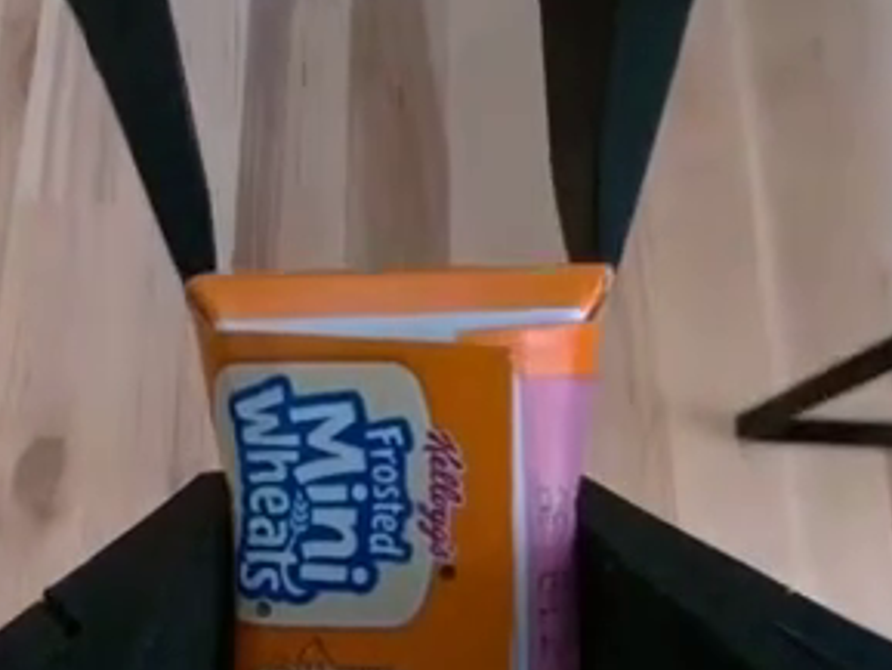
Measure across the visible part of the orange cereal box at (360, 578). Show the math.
Actual size ≈ 3.0 cm
Edge pixels: (236, 578), (572, 578)
Size in the image = 572 - 236 = 336 px
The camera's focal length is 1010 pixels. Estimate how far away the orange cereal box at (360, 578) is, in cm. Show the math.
Depth = focal length × actual size / size in the image = 1010 × 3.0 / 336 = 9.0 cm
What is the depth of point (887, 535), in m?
0.394
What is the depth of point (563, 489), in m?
0.090
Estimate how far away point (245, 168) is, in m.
0.414
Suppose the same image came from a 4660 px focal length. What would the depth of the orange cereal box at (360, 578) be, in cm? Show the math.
Depth = focal length × actual size / size in the image = 4660 × 3.0 / 336 = 41.6 cm
